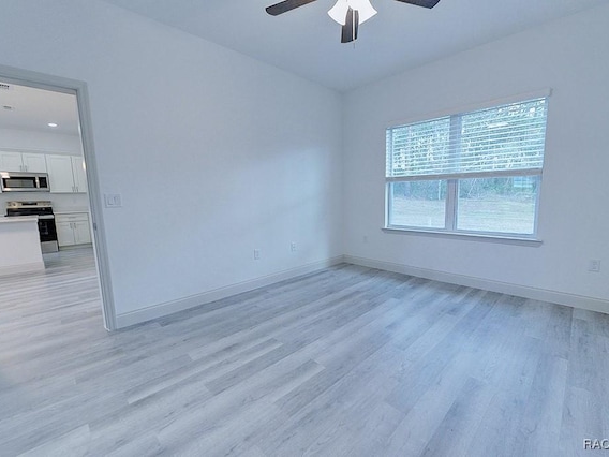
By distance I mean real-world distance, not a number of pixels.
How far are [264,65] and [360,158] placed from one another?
75.1 inches

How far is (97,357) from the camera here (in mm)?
2122

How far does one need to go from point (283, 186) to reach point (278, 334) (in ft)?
6.75

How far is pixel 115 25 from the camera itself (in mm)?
2391

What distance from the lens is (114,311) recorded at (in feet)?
8.34

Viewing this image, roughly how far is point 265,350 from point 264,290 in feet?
4.58

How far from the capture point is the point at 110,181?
248 cm

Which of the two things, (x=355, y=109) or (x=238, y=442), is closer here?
(x=238, y=442)

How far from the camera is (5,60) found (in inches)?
79.9

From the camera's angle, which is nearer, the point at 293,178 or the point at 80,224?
the point at 293,178

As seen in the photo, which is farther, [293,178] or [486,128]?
[293,178]

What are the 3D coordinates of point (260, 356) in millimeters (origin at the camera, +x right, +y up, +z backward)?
(-327, -960, -2027)

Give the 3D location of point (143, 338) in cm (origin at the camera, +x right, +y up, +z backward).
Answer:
(-138, -95, -238)

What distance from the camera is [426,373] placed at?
5.73 feet

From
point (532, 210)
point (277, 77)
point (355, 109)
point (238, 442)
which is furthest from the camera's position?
point (355, 109)

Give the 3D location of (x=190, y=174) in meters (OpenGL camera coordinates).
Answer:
(-1.21, 0.58, -2.93)

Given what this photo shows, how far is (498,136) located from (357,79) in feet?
6.73

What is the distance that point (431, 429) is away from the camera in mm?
1326

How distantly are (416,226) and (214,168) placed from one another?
2.81 metres

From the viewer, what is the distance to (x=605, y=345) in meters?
1.93

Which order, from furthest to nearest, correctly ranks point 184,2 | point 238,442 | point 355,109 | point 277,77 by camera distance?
point 355,109, point 277,77, point 184,2, point 238,442

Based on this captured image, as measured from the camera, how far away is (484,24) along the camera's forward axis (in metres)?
2.54

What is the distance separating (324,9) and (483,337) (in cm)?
311
